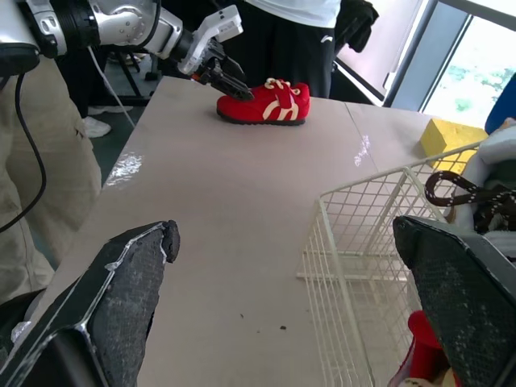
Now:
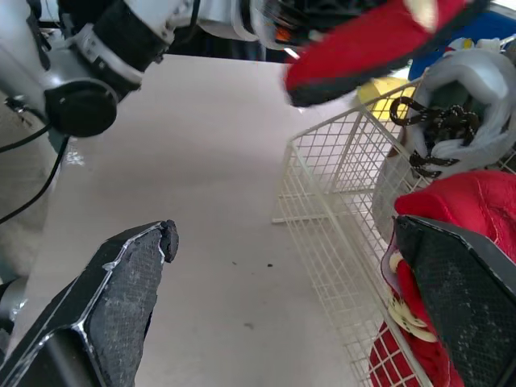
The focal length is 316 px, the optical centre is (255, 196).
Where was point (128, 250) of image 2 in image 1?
on the gripper
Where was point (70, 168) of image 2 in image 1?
[112, 190]
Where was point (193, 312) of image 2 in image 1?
[189, 366]
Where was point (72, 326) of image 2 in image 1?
on the gripper
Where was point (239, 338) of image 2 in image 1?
out of view
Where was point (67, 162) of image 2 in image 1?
[110, 185]
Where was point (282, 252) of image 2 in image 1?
[298, 314]
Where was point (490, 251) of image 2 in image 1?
on the gripper
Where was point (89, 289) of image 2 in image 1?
on the gripper
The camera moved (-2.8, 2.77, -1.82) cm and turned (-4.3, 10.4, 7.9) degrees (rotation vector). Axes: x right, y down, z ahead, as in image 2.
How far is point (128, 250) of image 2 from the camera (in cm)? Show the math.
Match in image 1: it moves with the camera, so can't triangulate
Depth ≈ 7.5 cm
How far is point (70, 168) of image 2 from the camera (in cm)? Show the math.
Match in image 1: (112, 190)
Lens distortion: small
With the camera's turn undone = (112, 190) rotated by (4.3, -10.4, -7.9) degrees = (34, 190)
Shift in x = 34 − 70 = -36 px
Pixels from centre = 34 − 255 = -221 px
Depth = (focal length × move right − pixels from centre × move ahead) / shift = (316 × (-2.8) − (-221) × (-1.82)) / (-36) = (-884.8 − 402.22) / (-36) = -1287.02 / (-36) = 35.8 cm
